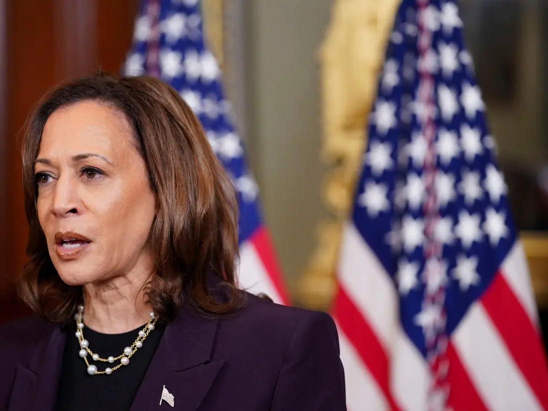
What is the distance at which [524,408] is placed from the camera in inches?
219

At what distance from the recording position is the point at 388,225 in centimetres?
592

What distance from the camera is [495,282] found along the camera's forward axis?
5.67 meters

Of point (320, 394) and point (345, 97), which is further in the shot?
point (345, 97)

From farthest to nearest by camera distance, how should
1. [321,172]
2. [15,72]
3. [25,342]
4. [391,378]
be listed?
[321,172], [15,72], [391,378], [25,342]

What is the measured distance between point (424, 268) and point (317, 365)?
2.18 m

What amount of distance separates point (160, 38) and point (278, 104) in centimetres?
242

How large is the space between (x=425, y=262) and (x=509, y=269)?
317mm

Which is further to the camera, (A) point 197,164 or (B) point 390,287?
(B) point 390,287

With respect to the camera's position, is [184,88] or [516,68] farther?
[516,68]

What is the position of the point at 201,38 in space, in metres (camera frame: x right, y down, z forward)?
(-0.32, -0.73, 6.49)

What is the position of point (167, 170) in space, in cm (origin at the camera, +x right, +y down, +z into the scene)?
(-27, -9, 372)

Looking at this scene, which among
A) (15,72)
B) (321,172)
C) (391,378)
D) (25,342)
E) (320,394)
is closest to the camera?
(320,394)

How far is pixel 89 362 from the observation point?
3.84 metres

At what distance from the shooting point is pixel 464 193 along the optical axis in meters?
5.81

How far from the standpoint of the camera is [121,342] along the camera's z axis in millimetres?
3800

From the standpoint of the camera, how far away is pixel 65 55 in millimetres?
7286

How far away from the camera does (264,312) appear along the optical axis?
12.3ft

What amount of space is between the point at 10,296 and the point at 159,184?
398cm

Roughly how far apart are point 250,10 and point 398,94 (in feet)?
9.02

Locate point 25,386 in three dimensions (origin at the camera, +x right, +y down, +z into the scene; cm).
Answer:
(-65, 48, 391)

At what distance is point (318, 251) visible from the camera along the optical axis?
8510 millimetres

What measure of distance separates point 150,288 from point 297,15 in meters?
5.16
